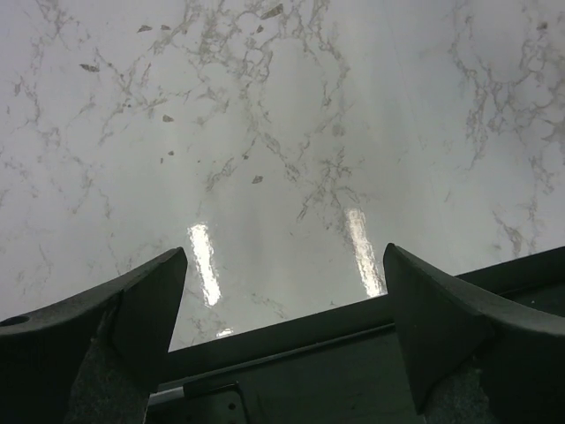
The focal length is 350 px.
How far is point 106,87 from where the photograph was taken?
12.95 inches

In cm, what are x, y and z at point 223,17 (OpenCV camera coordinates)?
(-6.3, -19.4, 33.8)

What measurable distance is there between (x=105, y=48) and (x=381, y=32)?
10.75 inches

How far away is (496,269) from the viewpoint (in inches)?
13.70

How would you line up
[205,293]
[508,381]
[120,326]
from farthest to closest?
1. [205,293]
2. [120,326]
3. [508,381]

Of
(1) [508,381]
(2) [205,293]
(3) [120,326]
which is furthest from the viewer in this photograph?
(2) [205,293]

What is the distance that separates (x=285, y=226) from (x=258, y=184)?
49 mm

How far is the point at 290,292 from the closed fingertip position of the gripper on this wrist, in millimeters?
193

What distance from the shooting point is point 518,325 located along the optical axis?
6.9 cm

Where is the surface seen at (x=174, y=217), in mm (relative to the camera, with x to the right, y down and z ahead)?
(-108, 4, 329)

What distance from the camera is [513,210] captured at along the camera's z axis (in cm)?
35.0

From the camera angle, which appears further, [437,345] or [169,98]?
[169,98]

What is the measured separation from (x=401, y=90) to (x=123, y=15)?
283 millimetres

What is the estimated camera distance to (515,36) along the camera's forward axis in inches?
14.03

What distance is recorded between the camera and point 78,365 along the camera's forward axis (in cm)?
7.3

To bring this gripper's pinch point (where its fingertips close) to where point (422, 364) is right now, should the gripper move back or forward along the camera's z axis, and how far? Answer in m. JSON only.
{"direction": "back", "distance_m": 0.040}

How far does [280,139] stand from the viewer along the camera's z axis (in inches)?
13.30

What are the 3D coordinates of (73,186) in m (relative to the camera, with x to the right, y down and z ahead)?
(-0.202, -0.025, 0.324)

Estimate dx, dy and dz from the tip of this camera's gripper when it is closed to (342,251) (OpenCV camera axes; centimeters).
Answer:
(5.5, 1.8, 18.9)

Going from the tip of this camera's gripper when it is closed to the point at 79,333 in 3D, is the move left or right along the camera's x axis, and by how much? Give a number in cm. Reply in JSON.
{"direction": "left", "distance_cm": 4.3}

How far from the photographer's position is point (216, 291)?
33.0 centimetres

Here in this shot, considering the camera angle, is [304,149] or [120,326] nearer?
[120,326]

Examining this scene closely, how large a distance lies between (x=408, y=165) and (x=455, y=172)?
50 mm

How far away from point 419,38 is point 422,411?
1.159 feet

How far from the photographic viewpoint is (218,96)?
0.335m

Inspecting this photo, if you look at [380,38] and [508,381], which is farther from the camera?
[380,38]

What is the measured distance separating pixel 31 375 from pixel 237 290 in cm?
27.4
